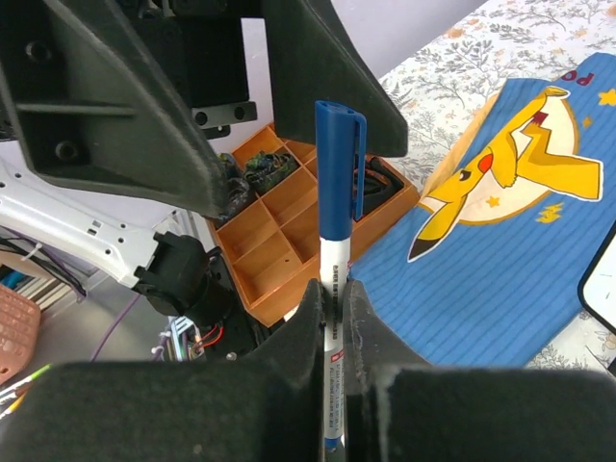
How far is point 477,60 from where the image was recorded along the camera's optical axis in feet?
2.199

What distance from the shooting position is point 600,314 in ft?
1.133

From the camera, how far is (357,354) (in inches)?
3.16

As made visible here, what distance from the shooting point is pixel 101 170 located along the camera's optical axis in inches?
5.38

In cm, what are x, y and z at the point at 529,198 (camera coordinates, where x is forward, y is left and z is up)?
(46.0, -25.6, 3.7)

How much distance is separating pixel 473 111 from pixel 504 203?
0.199m

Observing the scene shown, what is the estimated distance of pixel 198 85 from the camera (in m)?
0.181

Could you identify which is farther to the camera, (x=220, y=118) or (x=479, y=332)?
(x=479, y=332)

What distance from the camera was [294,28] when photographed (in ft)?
0.538

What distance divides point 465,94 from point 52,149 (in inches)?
24.58

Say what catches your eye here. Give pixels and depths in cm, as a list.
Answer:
- blue cartoon-print cloth [506, 242]: 44.5 cm
- marker [337, 192]: 12.4 cm
- orange compartment tray [286, 232]: 58.7 cm

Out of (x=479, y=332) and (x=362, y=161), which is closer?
(x=362, y=161)

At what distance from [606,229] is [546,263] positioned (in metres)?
0.068

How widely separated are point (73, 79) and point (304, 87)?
8.1 centimetres

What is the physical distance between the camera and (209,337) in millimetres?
576

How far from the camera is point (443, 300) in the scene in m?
0.433

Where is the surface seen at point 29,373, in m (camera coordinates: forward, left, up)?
(0.743, 0.475, -0.245)

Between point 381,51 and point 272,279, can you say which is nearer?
point 272,279
